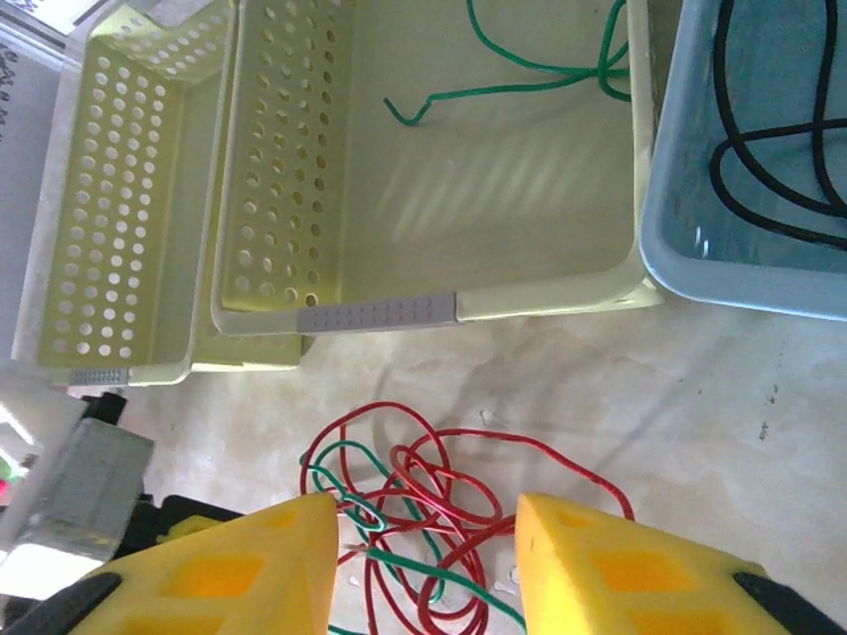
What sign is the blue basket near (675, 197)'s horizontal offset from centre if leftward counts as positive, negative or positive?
Negative.
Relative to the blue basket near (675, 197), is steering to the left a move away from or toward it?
Away from.
